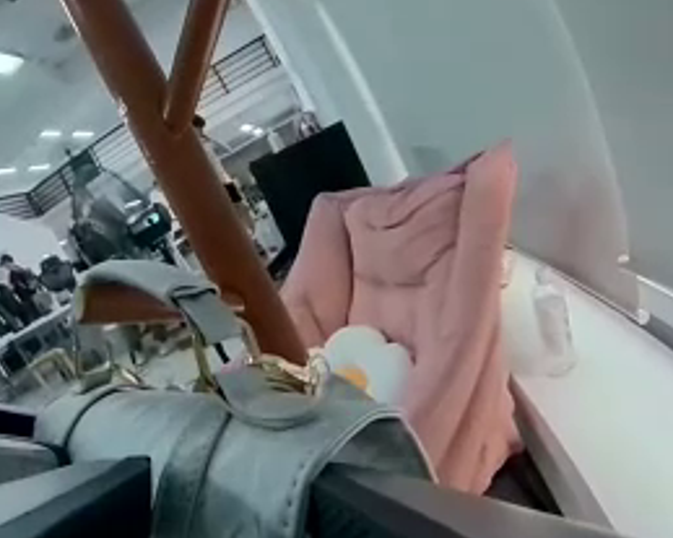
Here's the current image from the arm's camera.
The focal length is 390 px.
- What is the depth value of the point at 172,502? Round it. Say it as you would aloud.
- Nine centimetres.
- Measure the point at 250,310 to the point at 489,84, straight line. Round it. Say it as you would aloud.
- Eighty-three centimetres.
- How far is the point at 149,245 from where the picture was taken? Round it. Say it as you would aloud.
- One hundred sixty-nine centimetres.
- Would you say the point at 466,476 sits under 42 centimetres away from the camera?
- No.
